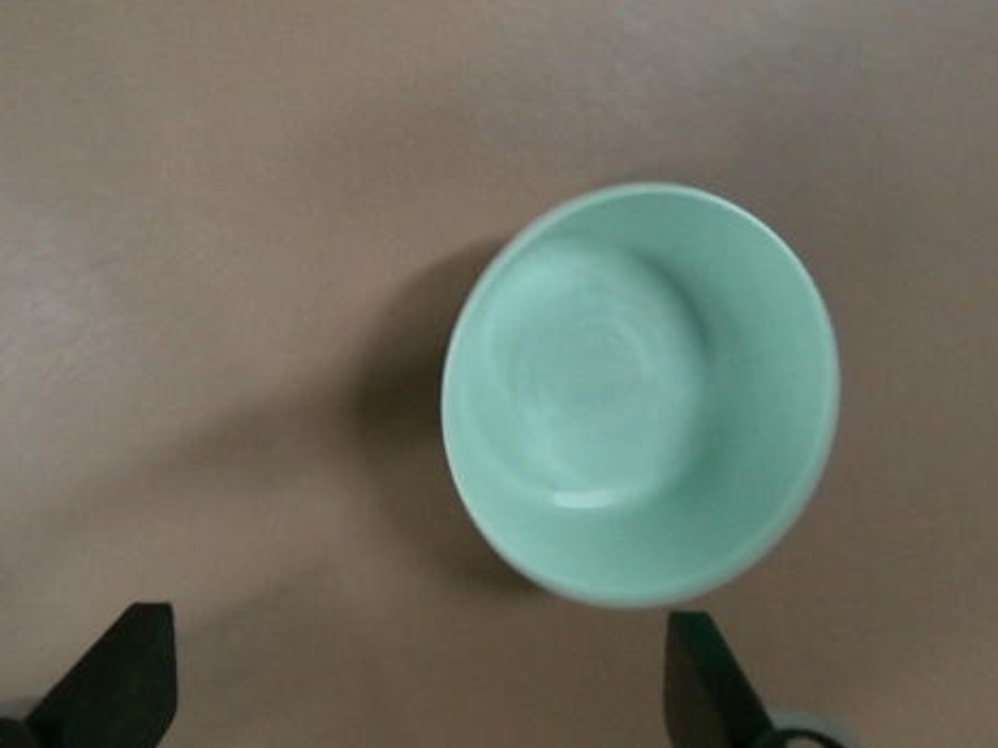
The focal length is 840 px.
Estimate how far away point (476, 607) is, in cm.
27.9
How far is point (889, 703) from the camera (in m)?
0.321
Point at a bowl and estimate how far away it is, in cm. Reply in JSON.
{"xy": [637, 392], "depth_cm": 28.3}
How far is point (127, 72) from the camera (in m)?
0.238
